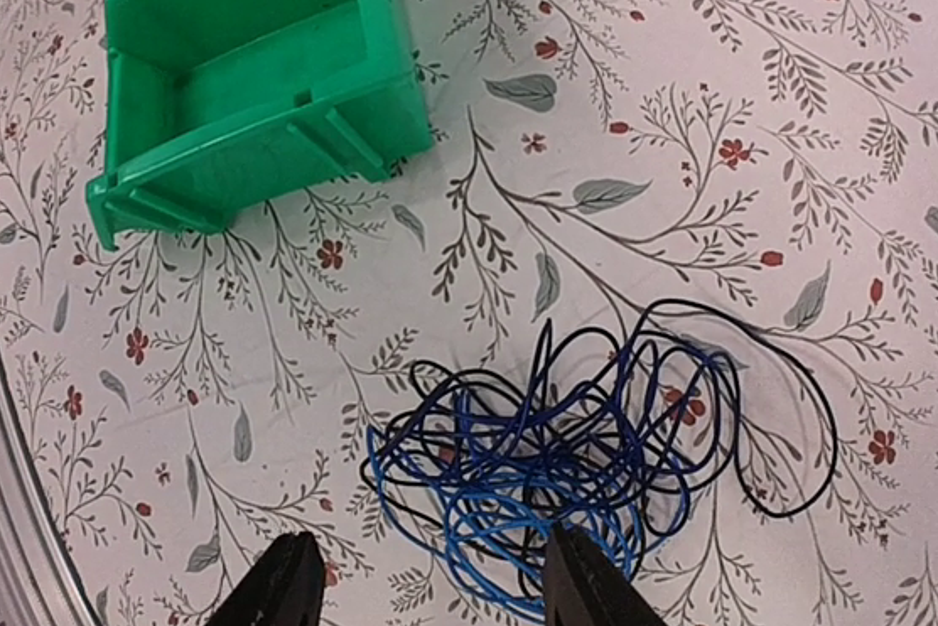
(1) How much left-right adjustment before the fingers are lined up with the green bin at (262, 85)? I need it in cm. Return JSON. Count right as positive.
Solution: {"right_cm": -8.4}
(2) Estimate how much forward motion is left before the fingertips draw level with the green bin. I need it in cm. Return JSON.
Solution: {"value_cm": 23.9}
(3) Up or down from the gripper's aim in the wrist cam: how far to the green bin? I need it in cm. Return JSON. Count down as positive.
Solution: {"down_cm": -5.0}
